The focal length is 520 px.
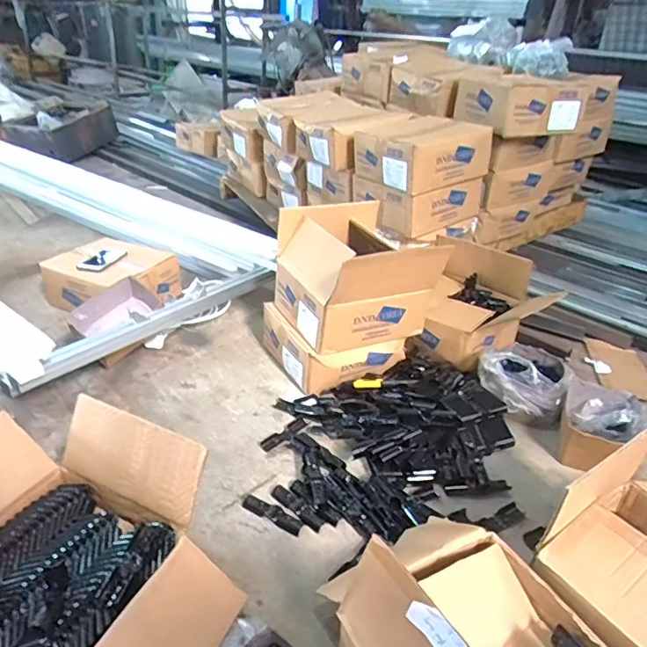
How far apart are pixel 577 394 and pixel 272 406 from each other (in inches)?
28.30

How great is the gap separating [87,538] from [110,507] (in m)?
0.090

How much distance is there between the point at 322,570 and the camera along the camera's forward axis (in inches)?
35.45

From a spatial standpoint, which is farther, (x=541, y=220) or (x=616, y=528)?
(x=541, y=220)

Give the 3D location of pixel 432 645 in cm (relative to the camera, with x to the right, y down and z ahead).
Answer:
(12.0, 35.5, 57.6)

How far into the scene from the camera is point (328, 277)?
1180 mm

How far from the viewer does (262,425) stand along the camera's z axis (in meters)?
1.208

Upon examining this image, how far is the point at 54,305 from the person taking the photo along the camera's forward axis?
160.2 centimetres

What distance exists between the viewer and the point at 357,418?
1186mm

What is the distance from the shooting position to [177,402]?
4.124 ft

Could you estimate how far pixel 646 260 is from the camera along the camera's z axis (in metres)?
2.025

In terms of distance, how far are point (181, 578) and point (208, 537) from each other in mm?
201

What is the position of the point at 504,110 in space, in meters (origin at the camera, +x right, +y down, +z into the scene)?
(0.521, -0.615, 1.507)

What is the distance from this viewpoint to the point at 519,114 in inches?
59.59

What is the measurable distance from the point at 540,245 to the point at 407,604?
1701 mm

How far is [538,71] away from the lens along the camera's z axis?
1715 mm

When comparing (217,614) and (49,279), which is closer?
(217,614)

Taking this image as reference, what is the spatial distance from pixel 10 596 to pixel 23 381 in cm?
47.3

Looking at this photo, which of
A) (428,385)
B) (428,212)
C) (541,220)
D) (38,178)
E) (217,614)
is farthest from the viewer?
(38,178)

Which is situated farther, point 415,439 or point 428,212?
point 428,212

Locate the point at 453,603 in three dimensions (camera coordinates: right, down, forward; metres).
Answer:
(0.188, 0.406, 0.757)

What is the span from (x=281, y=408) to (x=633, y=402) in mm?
824

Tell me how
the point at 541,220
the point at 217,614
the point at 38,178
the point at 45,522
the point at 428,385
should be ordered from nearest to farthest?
the point at 217,614
the point at 45,522
the point at 428,385
the point at 541,220
the point at 38,178
